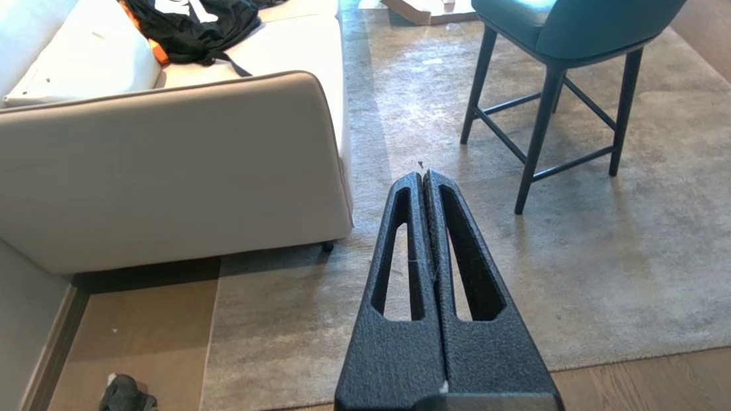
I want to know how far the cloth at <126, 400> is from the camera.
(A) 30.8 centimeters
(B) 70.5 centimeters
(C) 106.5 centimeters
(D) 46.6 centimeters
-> C
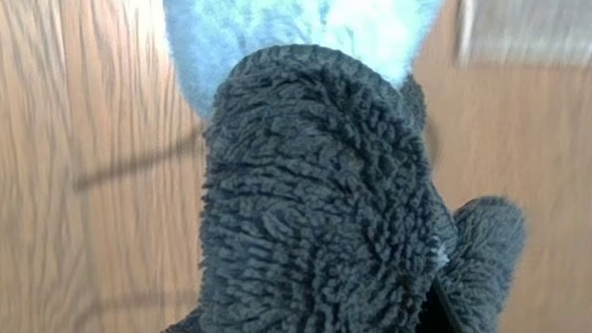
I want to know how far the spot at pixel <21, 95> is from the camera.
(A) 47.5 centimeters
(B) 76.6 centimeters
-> A
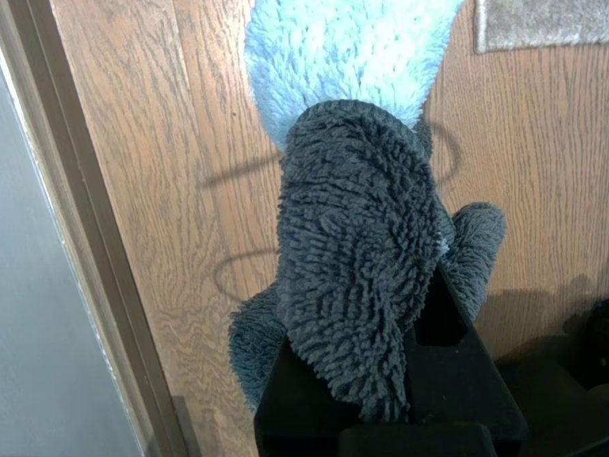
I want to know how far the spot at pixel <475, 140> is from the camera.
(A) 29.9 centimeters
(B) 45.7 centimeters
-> B
